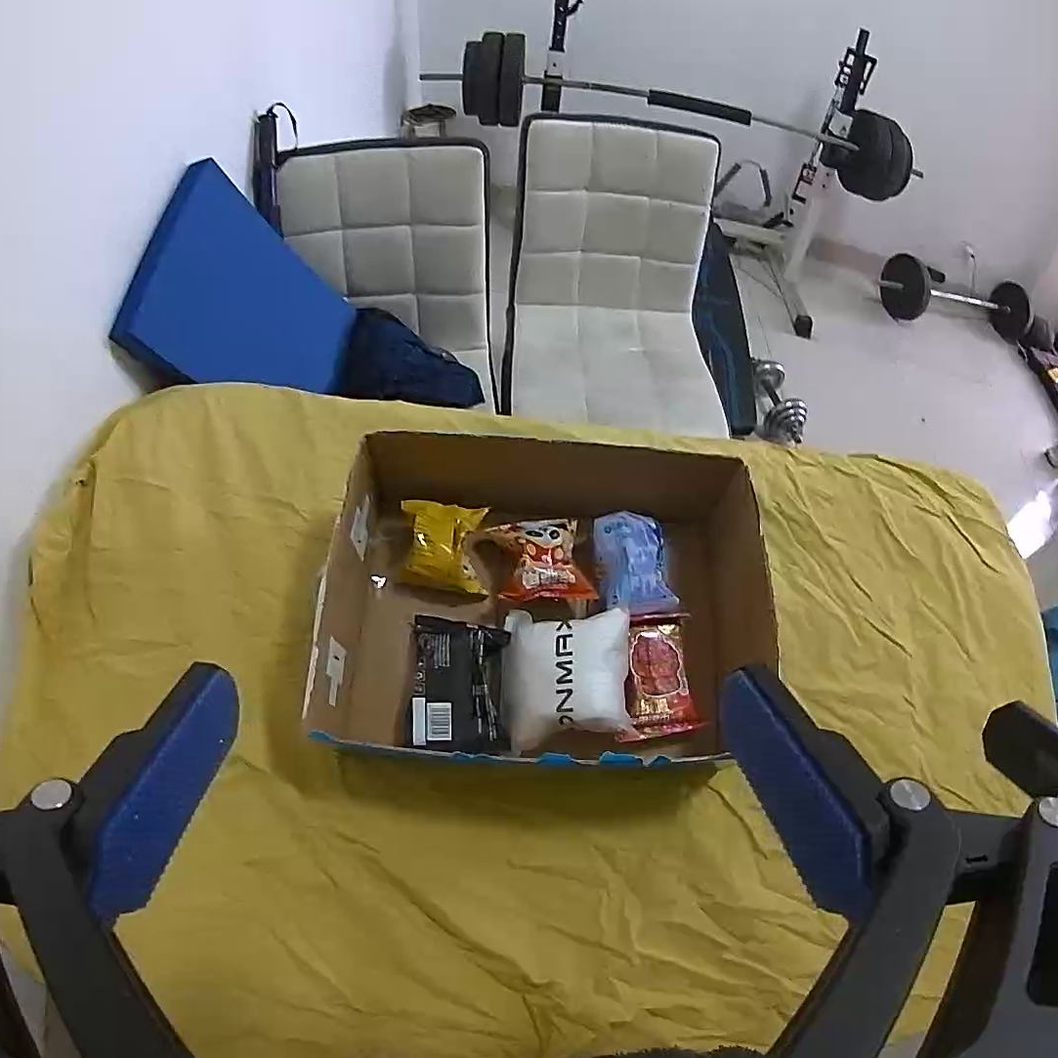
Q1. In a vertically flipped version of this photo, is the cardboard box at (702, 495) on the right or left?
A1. right

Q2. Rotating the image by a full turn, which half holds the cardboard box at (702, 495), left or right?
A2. right

